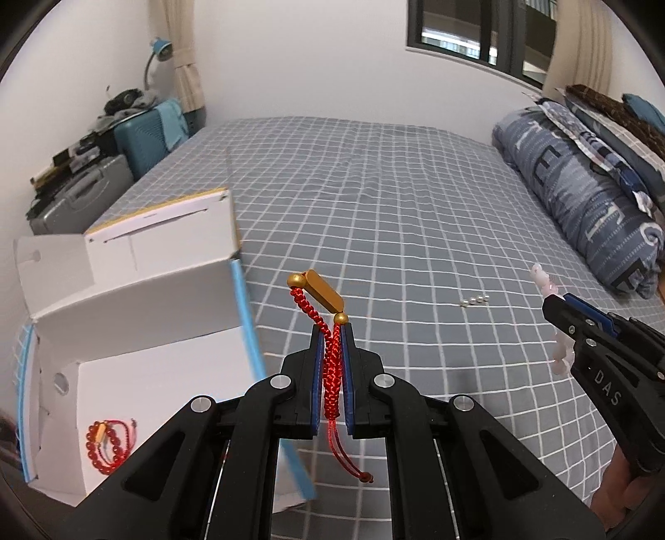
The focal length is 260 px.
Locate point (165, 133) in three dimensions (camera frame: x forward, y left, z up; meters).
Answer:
(0.821, 0.722, 0.611)

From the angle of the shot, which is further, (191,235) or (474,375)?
(191,235)

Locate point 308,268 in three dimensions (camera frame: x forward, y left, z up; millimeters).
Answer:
(416, 36, 7)

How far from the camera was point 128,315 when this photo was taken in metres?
0.233

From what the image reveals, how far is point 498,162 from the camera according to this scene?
0.821 metres

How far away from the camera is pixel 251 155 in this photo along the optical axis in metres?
0.805

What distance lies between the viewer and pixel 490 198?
0.664 meters

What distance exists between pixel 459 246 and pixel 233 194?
0.562m

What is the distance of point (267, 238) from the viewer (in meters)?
0.477

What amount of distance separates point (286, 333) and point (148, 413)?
220mm

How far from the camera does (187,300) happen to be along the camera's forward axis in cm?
25.9

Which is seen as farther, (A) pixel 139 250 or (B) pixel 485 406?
(A) pixel 139 250

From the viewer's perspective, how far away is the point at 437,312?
1.163 feet

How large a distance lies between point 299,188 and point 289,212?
0.392 ft

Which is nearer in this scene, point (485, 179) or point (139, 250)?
point (139, 250)

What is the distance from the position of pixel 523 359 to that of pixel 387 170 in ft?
2.134

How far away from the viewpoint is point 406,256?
0.451 m

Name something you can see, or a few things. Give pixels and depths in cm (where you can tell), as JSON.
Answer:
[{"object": "grey case", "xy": [79, 199]}, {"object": "cream curtain", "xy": [182, 54]}, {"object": "red cord bracelet", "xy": [331, 361]}, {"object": "blue desk lamp", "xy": [160, 47]}, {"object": "open box", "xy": [137, 324], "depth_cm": 24.9}, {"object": "teal suitcase", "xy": [150, 137], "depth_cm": 74.8}]
